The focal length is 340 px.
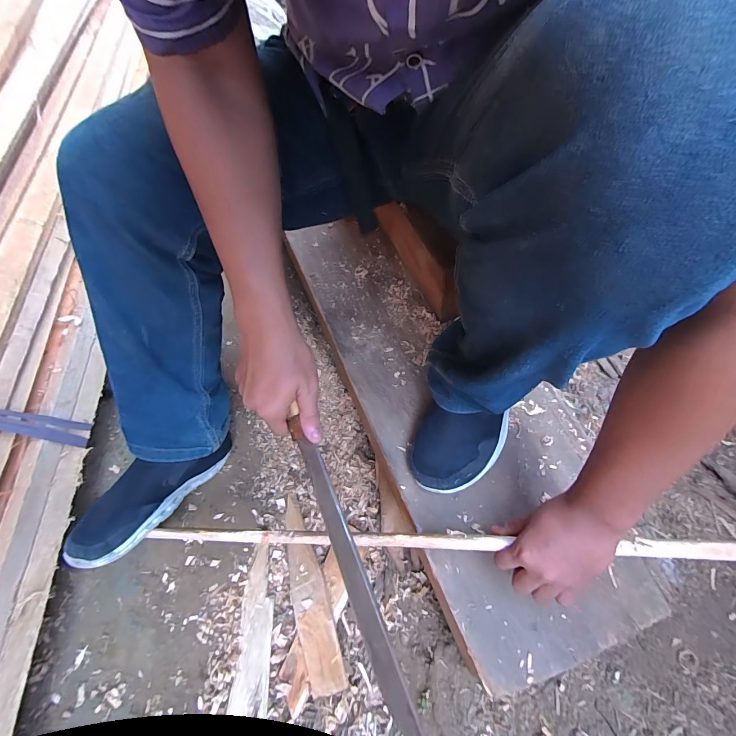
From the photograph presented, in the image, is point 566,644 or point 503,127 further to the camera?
point 566,644

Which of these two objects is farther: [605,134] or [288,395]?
[288,395]

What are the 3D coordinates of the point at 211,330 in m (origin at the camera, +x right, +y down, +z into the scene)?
(-0.202, -0.048, 0.443)

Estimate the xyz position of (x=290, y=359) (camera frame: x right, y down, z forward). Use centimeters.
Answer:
(-7.3, -0.8, 32.3)

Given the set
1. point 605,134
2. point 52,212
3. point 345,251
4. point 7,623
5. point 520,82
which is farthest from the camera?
point 345,251

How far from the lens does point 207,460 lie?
562mm

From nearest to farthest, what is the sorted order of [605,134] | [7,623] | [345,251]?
[605,134] → [7,623] → [345,251]

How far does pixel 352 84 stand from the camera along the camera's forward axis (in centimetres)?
30.2

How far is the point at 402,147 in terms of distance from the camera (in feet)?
1.15

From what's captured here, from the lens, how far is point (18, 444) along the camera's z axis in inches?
16.61

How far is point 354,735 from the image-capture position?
49.6 cm

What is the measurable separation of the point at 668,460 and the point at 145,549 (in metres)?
0.67

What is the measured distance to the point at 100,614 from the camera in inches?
19.11

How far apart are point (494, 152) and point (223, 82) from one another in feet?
0.77

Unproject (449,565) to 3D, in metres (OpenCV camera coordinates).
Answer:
(0.103, 0.248, 0.432)

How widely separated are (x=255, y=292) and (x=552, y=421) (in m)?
0.46

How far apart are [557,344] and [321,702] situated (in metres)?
0.61

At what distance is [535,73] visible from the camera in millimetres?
124

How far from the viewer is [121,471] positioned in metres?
0.57

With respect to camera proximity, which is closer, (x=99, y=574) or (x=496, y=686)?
(x=496, y=686)

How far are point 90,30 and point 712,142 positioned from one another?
3.267 ft

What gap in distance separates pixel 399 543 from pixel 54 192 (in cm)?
69.5

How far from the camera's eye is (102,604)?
49.0 centimetres
